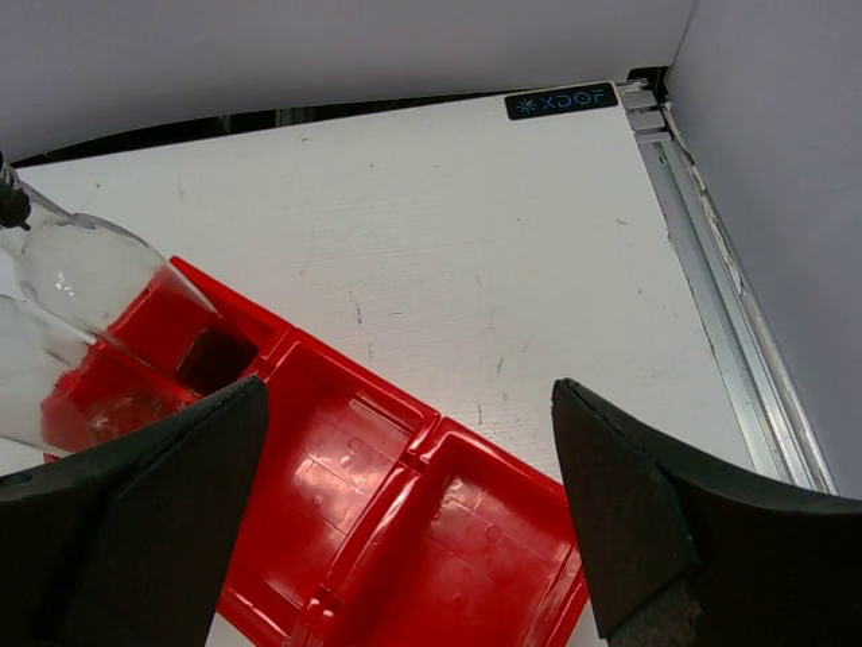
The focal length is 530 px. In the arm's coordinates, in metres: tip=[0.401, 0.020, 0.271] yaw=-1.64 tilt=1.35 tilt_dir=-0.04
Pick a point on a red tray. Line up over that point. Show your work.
Red tray: at (393, 531)
Going straight down, the gripper lands at: (459, 511)
Error right in the image ≈ -0.035 m
Error up in the image ≈ -0.020 m
Image right, in the arm's axes = (cos(yaw), sin(yaw)) = (cos(-1.64), sin(-1.64)) = (-0.069, -0.998)
Image up, in the arm's axes = (-sin(yaw), cos(yaw)) = (0.998, -0.069)
Move = error right × image right + error up × image up = -0.035 × (-0.069, -0.998) + (-0.020) × (0.998, -0.069) = (-0.018, 0.036) m
Goal = tip + move = (0.401, 0.020) + (-0.018, 0.036) = (0.383, 0.056) m
Distance to move = √((-0.018)² + 0.036²) = 0.040 m
Lined up already (within 0.02 m)? 0.040 ≥ 0.02, so no
